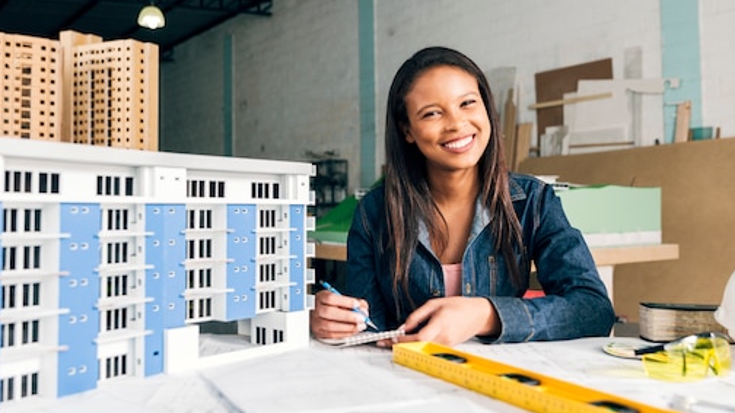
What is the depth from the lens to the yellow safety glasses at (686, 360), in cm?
113.9
